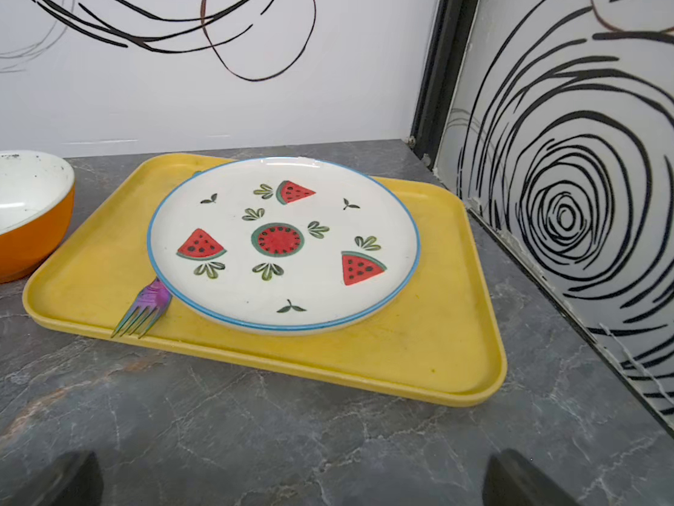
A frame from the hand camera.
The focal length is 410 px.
forward end effector travel left to the yellow tray @ (x=426, y=350):
13.6 cm
the purple fork side relative to gripper (left/right):
left
gripper approach distance the white plate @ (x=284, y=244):
22.0 cm
lateral correction for the white plate:
left: 0.7 cm
depth at the purple fork:
27.2 cm
